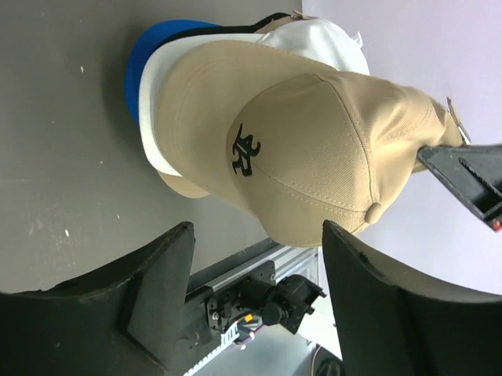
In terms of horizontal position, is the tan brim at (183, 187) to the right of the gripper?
no
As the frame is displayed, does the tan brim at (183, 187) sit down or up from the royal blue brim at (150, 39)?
down
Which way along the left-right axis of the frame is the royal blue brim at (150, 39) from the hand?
left
